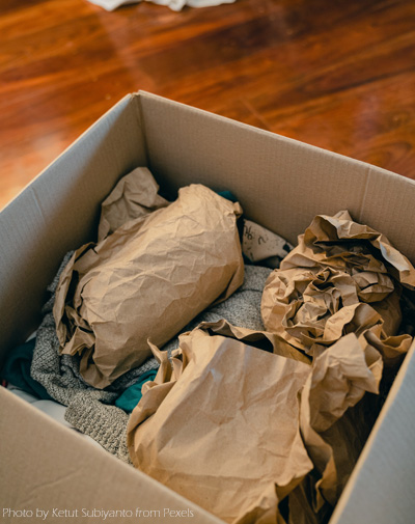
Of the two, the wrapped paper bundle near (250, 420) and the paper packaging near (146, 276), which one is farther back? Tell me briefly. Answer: Farther: the paper packaging
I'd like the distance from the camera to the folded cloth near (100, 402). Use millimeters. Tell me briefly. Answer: Depth: 842 millimeters.
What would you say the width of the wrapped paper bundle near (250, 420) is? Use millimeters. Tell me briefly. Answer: The wrapped paper bundle near (250, 420): about 232 millimeters.
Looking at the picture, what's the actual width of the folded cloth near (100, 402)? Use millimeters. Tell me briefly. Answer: 278 millimeters, roughly.
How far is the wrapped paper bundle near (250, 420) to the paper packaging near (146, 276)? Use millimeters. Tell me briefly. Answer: ~221 millimeters
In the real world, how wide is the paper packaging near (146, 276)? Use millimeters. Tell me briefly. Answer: Looks like 144 millimeters.
